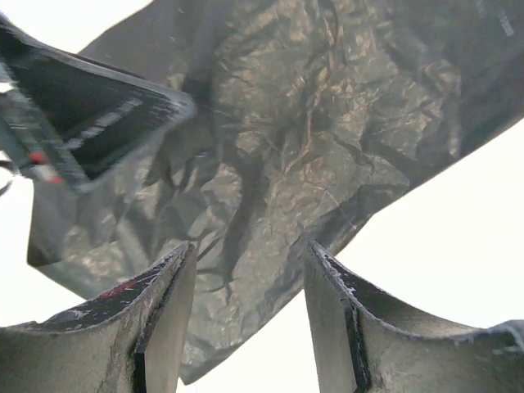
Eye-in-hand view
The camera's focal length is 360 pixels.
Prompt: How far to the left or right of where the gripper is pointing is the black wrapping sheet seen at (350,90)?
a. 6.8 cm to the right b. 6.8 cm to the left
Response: a.

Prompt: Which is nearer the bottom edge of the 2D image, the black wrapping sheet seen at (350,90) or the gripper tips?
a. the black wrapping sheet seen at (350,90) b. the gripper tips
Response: b.

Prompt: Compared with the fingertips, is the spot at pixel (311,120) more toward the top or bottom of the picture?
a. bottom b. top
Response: b.

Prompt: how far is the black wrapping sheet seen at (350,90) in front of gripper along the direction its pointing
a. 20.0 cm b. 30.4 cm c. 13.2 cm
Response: c.

